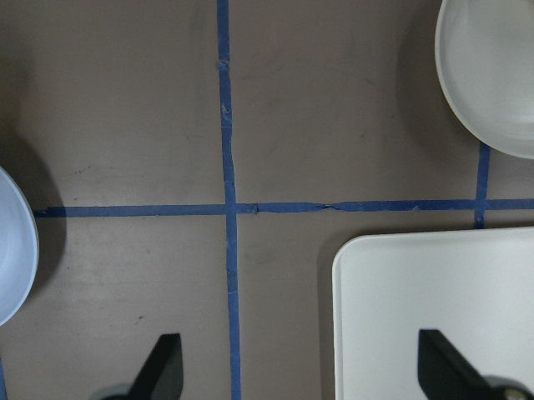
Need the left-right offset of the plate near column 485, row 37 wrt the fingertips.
Right 17.7 centimeters.

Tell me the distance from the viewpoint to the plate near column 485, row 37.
33.6 centimeters.

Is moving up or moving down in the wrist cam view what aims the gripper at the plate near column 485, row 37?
Up.

